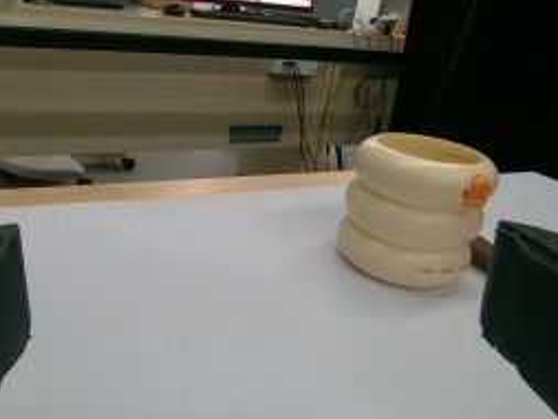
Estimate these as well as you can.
Q1. What's the camera depth reading for the spot at x=451, y=265?
(A) 0.381 m (B) 0.680 m
A1. (A) 0.381 m

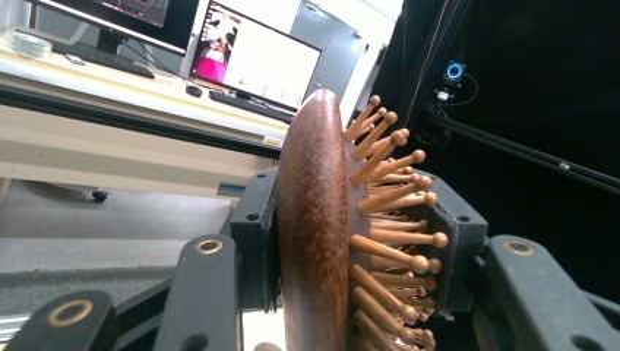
Q2. What's the camera depth reading for the spot at x=475, y=37?
(A) 0.880 m (B) 1.987 m (C) 2.985 m (D) 1.322 m
A2. (D) 1.322 m

